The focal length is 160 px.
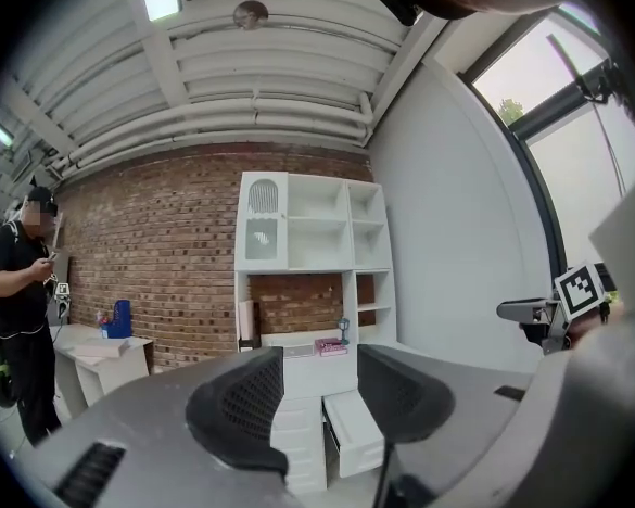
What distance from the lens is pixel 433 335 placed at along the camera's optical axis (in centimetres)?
85.8

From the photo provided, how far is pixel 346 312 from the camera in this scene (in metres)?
1.11

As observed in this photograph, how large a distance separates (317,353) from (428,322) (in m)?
0.76

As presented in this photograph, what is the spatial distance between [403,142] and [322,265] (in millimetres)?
1231

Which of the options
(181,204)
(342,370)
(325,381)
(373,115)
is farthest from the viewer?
(373,115)

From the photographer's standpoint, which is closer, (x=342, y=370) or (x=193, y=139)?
(x=342, y=370)

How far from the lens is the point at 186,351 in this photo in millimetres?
941

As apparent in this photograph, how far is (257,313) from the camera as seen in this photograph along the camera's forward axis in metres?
1.03

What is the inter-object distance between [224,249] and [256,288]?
0.40m

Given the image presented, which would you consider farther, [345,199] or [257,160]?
[257,160]

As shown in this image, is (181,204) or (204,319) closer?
(204,319)

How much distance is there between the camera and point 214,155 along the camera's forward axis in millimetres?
1312

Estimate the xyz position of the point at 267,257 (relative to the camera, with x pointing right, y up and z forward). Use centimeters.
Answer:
(-28.7, -2.1, 91.8)

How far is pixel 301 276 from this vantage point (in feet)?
4.14

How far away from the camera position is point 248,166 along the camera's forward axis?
1362 millimetres

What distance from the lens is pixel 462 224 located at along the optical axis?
71.9 centimetres

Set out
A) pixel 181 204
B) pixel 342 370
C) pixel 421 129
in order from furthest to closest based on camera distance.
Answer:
pixel 181 204, pixel 421 129, pixel 342 370

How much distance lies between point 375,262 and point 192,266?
143.9 cm

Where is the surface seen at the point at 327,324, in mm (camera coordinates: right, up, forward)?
(76, -555, 1225)

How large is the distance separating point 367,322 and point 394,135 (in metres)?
1.68

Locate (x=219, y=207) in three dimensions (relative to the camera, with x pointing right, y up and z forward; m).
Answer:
(-0.813, 0.391, 1.232)

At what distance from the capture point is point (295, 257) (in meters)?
1.20

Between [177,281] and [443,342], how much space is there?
191.8cm
